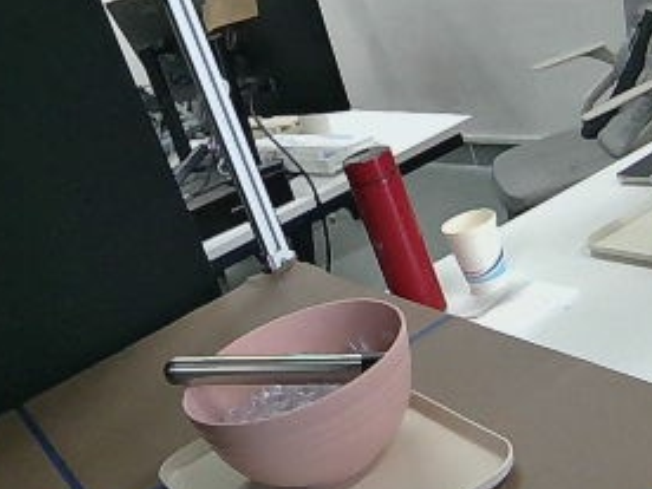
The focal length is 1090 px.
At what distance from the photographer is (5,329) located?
134.8cm

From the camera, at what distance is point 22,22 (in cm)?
132.2

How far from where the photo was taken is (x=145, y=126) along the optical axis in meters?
1.416

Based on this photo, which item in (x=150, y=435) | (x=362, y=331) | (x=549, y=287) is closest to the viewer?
(x=362, y=331)

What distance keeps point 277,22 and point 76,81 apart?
897 mm

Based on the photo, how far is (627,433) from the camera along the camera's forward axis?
0.824 metres

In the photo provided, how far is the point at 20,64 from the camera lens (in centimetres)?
132.7

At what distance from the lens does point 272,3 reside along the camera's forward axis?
7.159ft

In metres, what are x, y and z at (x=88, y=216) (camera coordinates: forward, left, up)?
(1.388, 0.304, 0.036)

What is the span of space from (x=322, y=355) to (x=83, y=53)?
64.7 cm

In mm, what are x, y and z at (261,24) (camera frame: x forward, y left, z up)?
(2224, 134, 453)

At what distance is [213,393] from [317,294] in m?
0.399

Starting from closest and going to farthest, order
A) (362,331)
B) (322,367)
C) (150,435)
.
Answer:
(322,367) → (362,331) → (150,435)

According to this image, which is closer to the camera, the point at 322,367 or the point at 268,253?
the point at 322,367

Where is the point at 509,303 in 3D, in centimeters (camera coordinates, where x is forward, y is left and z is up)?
(134.3, -22.1, -7.1)

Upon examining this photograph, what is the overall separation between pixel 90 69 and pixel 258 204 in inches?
10.89

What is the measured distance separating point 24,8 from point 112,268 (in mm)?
348

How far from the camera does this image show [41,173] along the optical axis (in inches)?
53.25

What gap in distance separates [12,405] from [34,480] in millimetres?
265

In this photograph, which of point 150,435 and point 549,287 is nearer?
point 150,435

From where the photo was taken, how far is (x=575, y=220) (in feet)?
4.997

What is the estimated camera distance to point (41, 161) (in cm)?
135.1

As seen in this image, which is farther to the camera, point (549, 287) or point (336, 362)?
point (549, 287)
